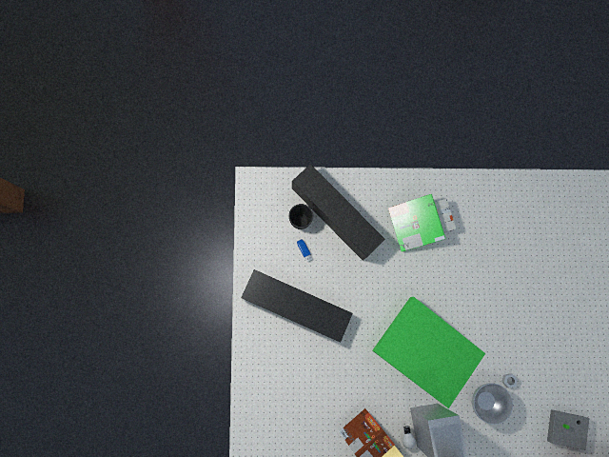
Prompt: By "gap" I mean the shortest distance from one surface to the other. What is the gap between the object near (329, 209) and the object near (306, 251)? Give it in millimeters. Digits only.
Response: 62

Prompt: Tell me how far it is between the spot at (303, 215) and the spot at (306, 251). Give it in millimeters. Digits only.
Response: 82

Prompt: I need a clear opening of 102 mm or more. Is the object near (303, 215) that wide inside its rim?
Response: nope

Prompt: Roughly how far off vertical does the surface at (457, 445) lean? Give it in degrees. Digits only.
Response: 90

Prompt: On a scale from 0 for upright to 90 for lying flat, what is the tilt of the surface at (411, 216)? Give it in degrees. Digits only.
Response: 65

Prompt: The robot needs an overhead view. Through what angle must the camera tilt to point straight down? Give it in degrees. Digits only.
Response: 10

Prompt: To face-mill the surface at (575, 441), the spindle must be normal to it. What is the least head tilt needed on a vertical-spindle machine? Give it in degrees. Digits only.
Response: 0

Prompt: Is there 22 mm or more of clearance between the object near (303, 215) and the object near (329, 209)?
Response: nope

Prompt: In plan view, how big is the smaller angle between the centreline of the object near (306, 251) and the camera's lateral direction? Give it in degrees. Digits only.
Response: 62

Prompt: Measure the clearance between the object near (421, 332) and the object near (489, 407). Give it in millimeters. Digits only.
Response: 26

